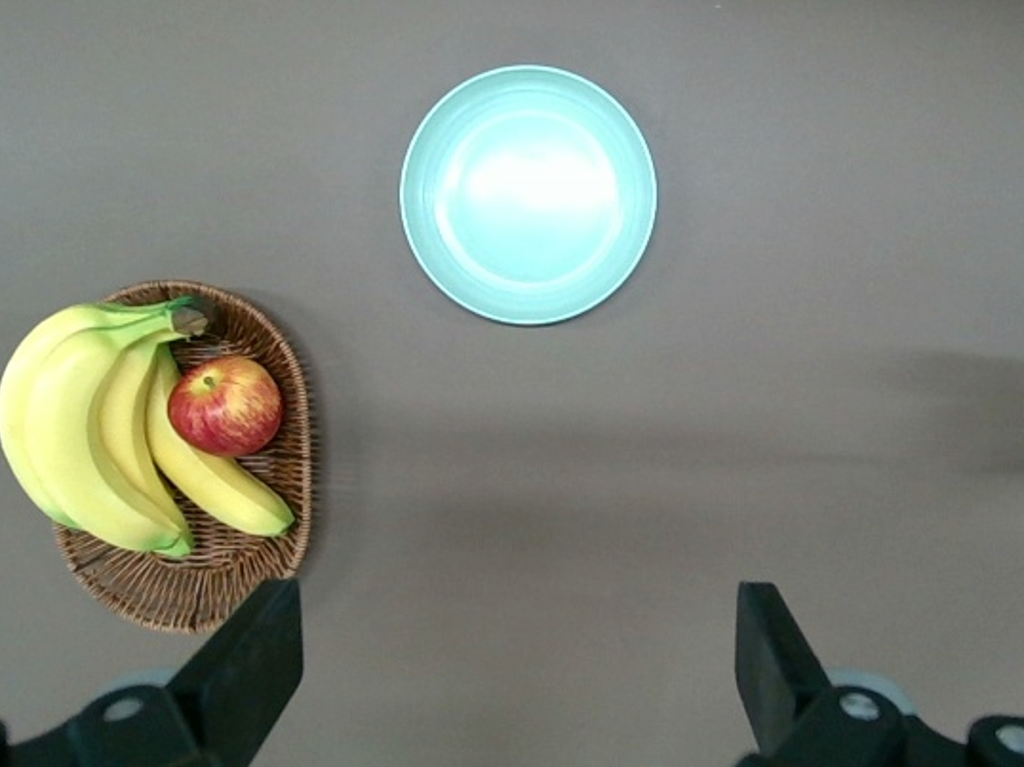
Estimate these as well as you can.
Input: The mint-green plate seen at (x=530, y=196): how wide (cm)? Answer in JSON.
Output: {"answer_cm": 19.8}
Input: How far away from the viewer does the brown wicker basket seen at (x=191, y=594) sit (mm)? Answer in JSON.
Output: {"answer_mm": 594}
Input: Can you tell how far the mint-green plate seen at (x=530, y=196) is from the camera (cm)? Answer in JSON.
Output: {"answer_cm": 58.2}
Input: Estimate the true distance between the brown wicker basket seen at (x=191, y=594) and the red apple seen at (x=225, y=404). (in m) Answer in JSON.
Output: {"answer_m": 0.186}
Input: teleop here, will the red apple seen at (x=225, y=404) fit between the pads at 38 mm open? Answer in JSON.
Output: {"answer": false}
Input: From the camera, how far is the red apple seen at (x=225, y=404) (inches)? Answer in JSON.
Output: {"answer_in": 20.7}
